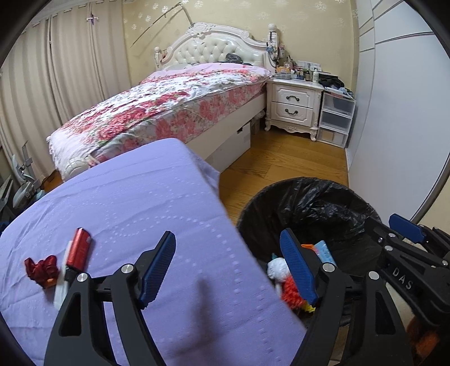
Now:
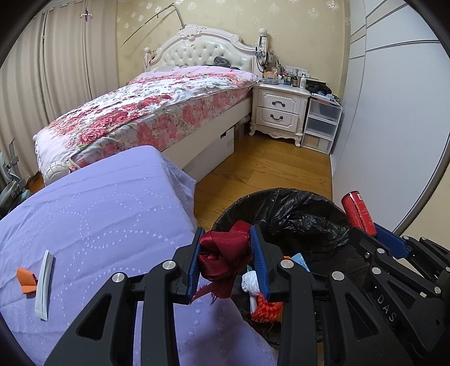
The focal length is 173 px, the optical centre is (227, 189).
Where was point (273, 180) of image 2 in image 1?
[291, 174]
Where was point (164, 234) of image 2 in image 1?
[199, 218]
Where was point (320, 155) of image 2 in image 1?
[336, 149]
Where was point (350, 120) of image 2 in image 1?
[363, 113]
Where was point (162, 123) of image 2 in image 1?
[180, 118]
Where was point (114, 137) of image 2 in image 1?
[133, 133]
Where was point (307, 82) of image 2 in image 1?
[320, 76]
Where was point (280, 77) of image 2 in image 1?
[293, 71]
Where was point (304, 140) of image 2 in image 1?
[319, 134]
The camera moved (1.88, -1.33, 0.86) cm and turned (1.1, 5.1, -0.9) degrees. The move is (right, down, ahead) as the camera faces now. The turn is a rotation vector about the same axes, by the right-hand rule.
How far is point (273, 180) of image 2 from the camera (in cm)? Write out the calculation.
Match in image 1: (291, 174)
Lens distortion: small
Corrected for the turn = (291, 174) rotated by (-1.1, -5.1, 0.9) degrees = (274, 179)
Disparity in x = 274 - 273 = 1 px, too small to triangulate
Depth by eye ≈ 122.3 cm
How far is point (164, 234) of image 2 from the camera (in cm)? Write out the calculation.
Match in image 1: (199, 218)
Lens distortion: too large to triangulate
Depth by eye ≈ 16.6 cm
